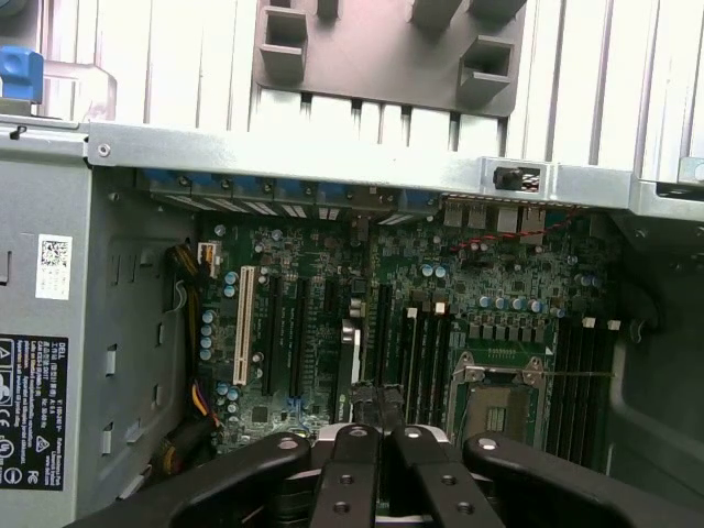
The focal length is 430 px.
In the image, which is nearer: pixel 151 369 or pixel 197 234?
pixel 151 369

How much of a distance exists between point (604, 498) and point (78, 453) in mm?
193

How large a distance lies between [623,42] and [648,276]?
0.198 meters

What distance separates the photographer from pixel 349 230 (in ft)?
1.070

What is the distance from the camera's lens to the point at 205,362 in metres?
0.321

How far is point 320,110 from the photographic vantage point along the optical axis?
1.114 feet

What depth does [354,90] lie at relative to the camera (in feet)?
1.107

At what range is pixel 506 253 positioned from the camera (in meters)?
0.334

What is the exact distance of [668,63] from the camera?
0.357 metres

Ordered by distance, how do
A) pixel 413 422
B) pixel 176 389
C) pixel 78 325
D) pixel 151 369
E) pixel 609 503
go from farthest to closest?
pixel 413 422
pixel 176 389
pixel 151 369
pixel 78 325
pixel 609 503

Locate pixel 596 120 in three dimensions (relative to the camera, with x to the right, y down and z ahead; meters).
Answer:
(0.203, -0.123, 0.354)

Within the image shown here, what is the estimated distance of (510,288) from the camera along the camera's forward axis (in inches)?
13.19

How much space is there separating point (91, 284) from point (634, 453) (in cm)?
36.8

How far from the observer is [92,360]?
18.6cm

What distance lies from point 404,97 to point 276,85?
100 millimetres

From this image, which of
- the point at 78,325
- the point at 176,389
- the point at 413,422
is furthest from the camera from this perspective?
the point at 413,422

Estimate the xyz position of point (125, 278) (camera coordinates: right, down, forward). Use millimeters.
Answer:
(-111, 5, 213)

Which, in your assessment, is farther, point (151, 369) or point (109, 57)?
point (109, 57)

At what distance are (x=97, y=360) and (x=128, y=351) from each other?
3.0cm

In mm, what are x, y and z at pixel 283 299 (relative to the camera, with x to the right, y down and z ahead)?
(-51, 23, 325)

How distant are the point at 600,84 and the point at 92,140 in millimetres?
373

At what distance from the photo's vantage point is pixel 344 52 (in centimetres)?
33.4

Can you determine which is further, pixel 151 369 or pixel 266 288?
pixel 266 288
